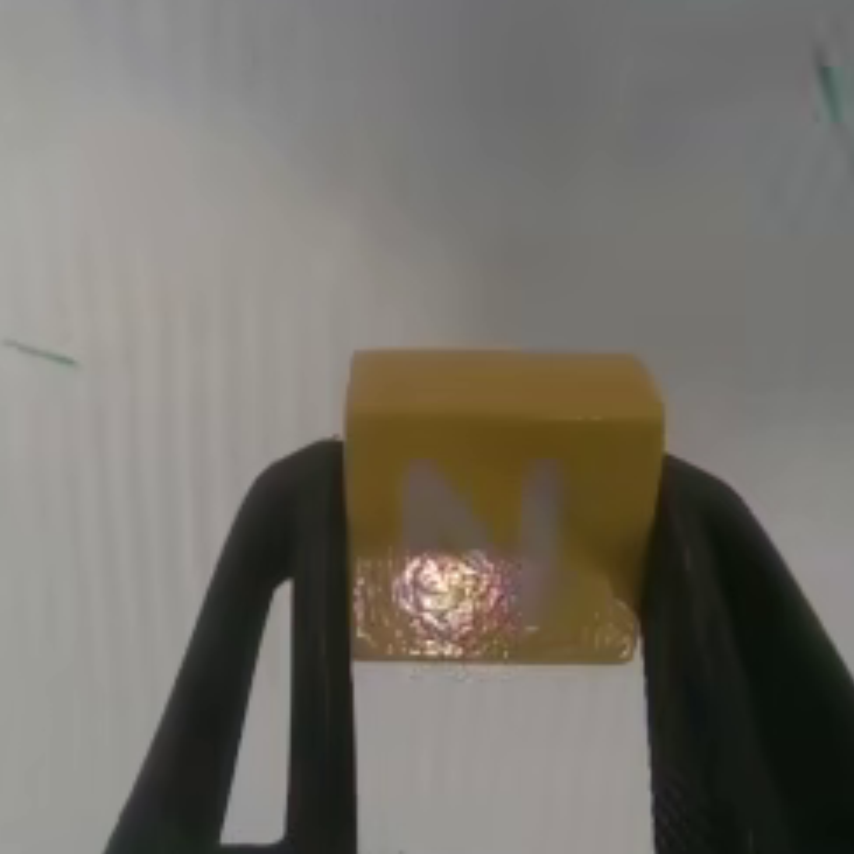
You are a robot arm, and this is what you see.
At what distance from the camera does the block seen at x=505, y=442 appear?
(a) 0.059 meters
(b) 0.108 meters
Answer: b
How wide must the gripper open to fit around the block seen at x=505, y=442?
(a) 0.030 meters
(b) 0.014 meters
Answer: a
